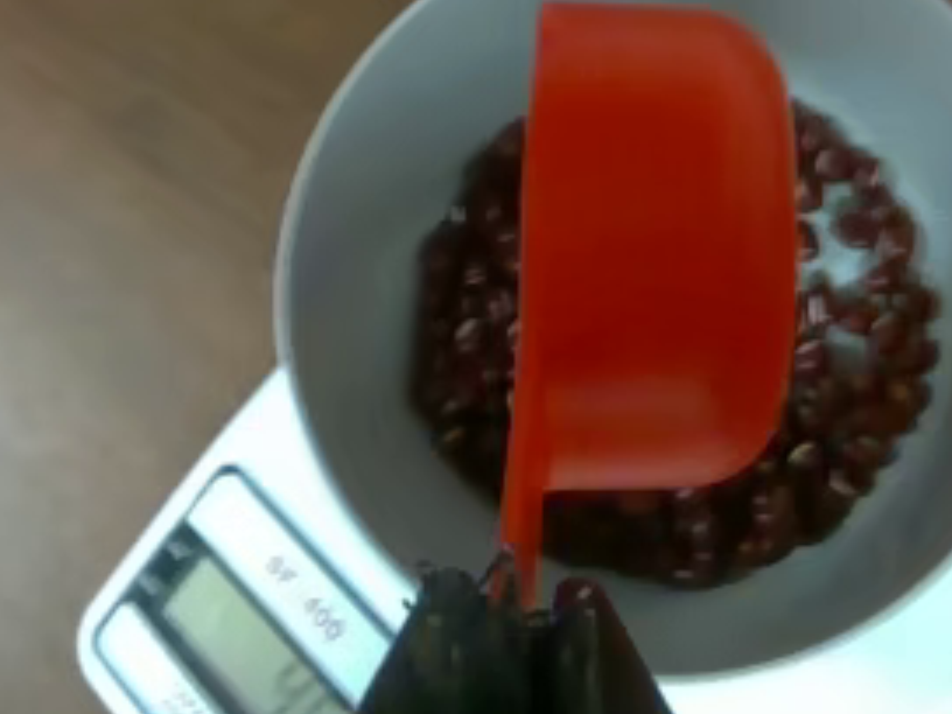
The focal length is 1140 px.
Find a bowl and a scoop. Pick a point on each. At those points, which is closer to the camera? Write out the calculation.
Bowl: pixel (887, 61), depth ≈ 18.9 cm
Scoop: pixel (656, 190), depth ≈ 12.6 cm
Depths: 12.6 < 18.9
Closer: scoop
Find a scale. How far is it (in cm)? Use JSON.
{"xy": [250, 607], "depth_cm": 24.4}
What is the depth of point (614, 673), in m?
0.07
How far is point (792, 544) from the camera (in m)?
0.19
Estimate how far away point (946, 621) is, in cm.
19.4
